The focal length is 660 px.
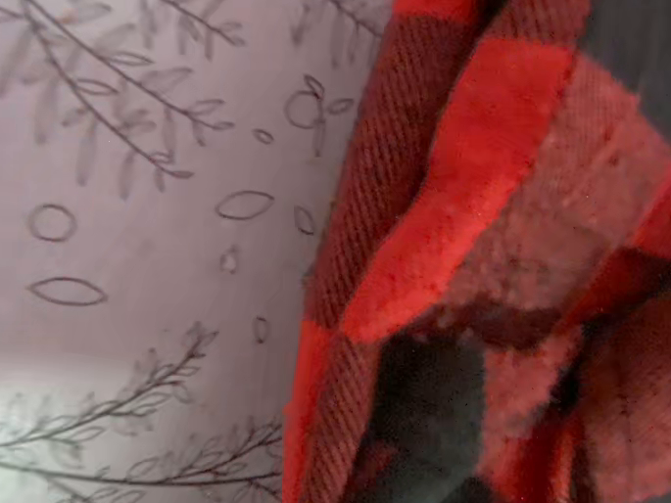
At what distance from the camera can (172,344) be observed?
117 mm

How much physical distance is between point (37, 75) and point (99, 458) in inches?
2.48

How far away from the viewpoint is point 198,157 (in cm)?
10.7

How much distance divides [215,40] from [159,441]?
0.068 meters

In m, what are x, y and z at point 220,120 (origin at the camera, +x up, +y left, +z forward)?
(0.020, 0.019, 0.107)

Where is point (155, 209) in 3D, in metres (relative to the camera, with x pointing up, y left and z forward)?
(0.007, 0.030, 0.107)

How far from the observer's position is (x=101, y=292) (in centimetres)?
10.7

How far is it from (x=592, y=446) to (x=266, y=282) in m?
0.063

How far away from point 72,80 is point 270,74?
0.103ft

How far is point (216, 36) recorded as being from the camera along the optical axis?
0.102 m

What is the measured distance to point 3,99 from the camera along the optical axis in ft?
0.295

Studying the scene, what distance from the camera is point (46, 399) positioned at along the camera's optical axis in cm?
10.8

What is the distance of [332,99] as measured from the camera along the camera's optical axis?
0.381 feet

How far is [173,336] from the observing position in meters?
0.116

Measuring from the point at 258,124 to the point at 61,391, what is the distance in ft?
0.173

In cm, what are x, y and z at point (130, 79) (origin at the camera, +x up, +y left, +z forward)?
(2.4, 3.1, 9.8)

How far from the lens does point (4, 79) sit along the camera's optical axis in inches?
3.50
